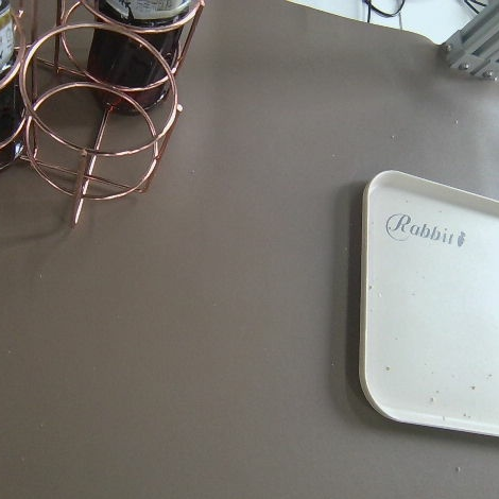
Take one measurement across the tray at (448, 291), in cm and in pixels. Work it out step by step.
True span ≈ 22.1 cm
Edge pixels: (446, 428), (451, 188)
Span in the image = √((451 - 446)² + (428 - 188)²) = 240 px
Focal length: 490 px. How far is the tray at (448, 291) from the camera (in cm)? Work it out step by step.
Distance from the camera = focal length · true span / span in the image = 490 · 22.1 / 240 = 45.1 cm
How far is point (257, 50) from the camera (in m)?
0.47
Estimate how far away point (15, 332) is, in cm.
33.4
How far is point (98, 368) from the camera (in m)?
0.34
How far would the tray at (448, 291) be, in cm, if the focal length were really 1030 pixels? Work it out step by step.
Distance from the camera = focal length · true span / span in the image = 1030 · 22.1 / 240 = 94.8 cm
